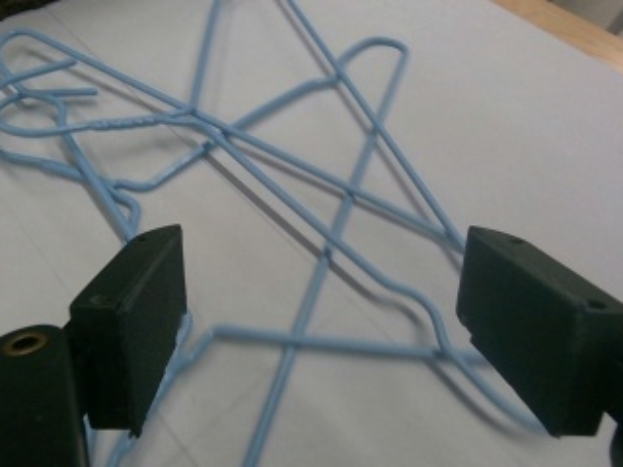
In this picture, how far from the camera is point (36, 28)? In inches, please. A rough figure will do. 10 in.
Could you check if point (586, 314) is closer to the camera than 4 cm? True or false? False.
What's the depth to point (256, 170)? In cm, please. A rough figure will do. 23 cm.
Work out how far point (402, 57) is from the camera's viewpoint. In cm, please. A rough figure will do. 31 cm.
